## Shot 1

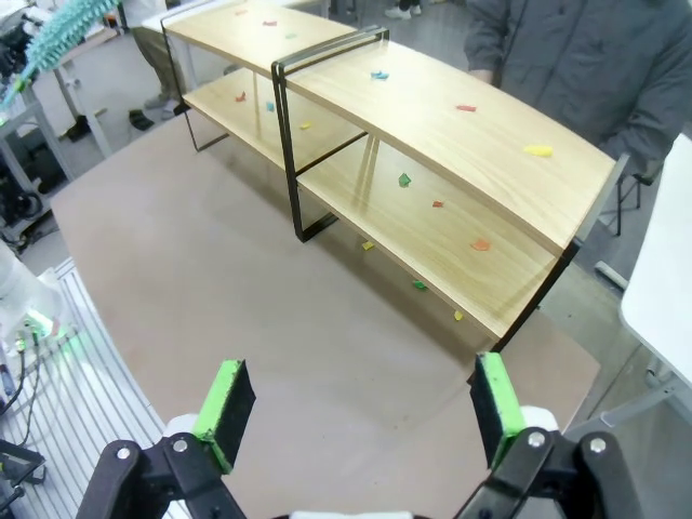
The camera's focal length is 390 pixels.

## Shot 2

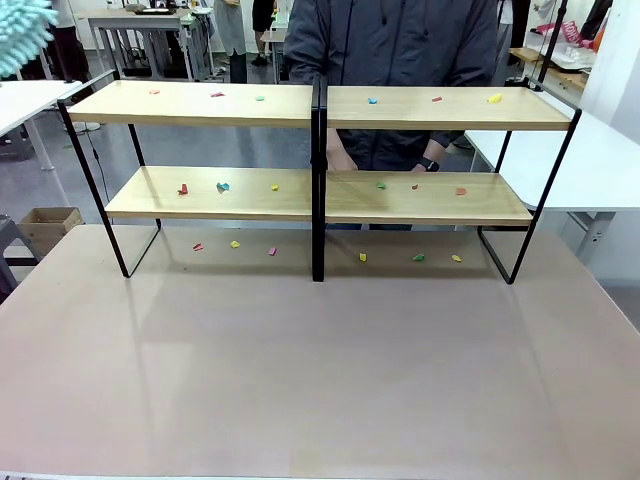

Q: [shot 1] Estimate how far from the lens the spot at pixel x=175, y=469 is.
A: The spot at pixel x=175, y=469 appears at a camera distance of 8.0 cm.
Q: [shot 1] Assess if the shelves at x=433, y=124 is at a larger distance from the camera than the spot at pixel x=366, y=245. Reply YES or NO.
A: NO
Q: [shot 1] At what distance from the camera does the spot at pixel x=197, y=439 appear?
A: Along the camera's viewing axis, the spot at pixel x=197, y=439 is 9.3 cm out.
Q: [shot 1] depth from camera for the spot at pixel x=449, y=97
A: From where the picture was taken, the spot at pixel x=449, y=97 is about 43.7 cm away.
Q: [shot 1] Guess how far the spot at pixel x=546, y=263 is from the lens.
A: The camera sees the spot at pixel x=546, y=263 at a depth of 52.4 cm.
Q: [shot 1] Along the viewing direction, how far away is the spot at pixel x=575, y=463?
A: The estimated depth of the spot at pixel x=575, y=463 from the camera is 7.9 cm.
